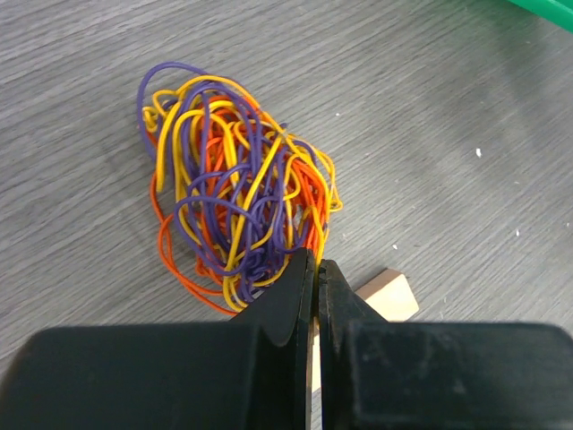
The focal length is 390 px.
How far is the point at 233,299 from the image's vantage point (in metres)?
0.158

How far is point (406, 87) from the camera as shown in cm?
20.8

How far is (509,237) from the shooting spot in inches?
9.36

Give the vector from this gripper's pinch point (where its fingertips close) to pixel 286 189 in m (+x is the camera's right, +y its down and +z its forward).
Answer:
(-0.011, -0.028, 0.000)

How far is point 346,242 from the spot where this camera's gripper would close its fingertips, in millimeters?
58

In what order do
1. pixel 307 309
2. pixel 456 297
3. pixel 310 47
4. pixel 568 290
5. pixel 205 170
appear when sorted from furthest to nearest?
pixel 568 290, pixel 456 297, pixel 310 47, pixel 205 170, pixel 307 309

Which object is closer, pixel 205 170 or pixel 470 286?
pixel 205 170

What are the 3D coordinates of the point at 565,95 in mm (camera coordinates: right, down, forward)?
(192, -82, 246)

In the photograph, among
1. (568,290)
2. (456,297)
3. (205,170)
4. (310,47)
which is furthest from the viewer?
(568,290)

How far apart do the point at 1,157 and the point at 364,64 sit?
0.541ft

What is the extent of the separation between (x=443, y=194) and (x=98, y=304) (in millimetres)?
185

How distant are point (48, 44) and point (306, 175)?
112 millimetres

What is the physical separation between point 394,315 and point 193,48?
160 mm

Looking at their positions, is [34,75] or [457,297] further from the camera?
[457,297]

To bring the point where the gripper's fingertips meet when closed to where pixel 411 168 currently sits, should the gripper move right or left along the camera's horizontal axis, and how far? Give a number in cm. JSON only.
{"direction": "right", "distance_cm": 5.9}

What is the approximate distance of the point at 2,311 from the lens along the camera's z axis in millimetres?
160

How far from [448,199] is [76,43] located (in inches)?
7.77

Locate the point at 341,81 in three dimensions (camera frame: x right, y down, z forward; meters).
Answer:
(0.029, -0.068, 0.196)

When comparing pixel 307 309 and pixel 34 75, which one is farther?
pixel 34 75

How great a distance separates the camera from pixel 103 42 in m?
0.164

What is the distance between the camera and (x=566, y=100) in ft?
0.809

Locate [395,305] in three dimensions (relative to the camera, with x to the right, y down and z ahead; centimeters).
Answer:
(5.7, 4.7, 19.7)

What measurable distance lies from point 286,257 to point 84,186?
88 mm

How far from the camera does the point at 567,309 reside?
0.259 metres

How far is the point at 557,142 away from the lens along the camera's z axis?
24.6 centimetres

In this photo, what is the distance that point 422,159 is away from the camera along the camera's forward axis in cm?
21.4

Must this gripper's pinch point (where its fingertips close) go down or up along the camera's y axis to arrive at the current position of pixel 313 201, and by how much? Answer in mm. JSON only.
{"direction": "up", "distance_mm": 24}
